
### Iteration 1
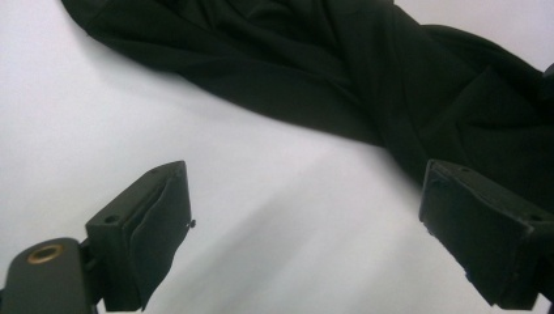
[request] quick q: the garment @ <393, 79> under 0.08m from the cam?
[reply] no
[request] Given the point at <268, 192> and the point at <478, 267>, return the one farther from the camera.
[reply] It's the point at <268, 192>.

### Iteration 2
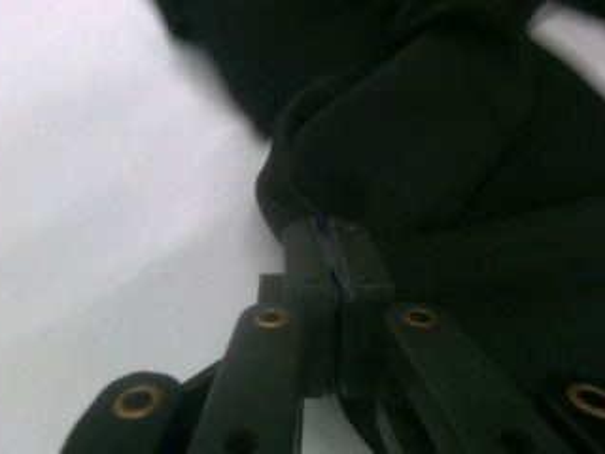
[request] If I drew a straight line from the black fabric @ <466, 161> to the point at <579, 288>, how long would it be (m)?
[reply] My estimate is 0.06m.
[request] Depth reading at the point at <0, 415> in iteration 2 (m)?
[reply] Maybe 0.10m.
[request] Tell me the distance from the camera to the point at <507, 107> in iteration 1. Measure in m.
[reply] It's 0.19m away.
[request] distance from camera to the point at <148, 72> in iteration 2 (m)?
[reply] 0.15m.
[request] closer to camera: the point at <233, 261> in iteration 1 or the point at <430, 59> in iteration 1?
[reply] Going with the point at <233, 261> in iteration 1.
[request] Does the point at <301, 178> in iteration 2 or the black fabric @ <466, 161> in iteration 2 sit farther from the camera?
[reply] My answer is the black fabric @ <466, 161> in iteration 2.
